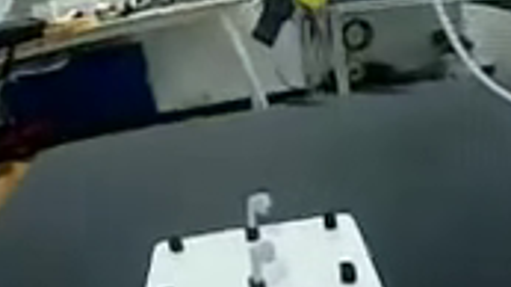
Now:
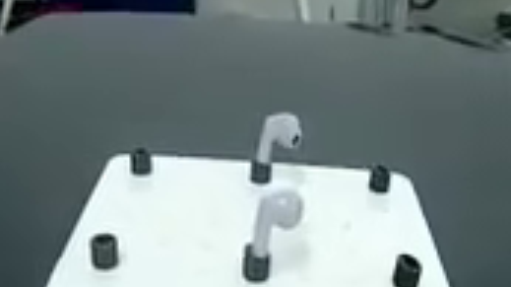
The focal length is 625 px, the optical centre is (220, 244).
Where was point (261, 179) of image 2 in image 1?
[253, 237]
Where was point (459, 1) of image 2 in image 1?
[392, 32]
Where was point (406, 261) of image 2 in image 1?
[345, 266]
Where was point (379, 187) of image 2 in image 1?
[330, 225]
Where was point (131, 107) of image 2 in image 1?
[147, 211]
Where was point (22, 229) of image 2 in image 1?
out of view
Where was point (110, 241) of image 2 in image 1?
out of view
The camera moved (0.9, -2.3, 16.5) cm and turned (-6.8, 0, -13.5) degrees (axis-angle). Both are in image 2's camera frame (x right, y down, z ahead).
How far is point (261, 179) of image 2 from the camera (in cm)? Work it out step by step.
Match in image 1: (253, 237)
Lens distortion: small
With the camera's turn undone = (253, 237) rotated by (6.8, 0, 13.5) degrees = (263, 171)
Parallax in y = 171 - 179 = -8 px, too small to triangulate
Estimated depth: about 30.9 cm
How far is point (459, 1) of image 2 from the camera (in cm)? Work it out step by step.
Match in image 1: (392, 32)
Lens distortion: too large to triangulate
Estimated depth: about 274.4 cm
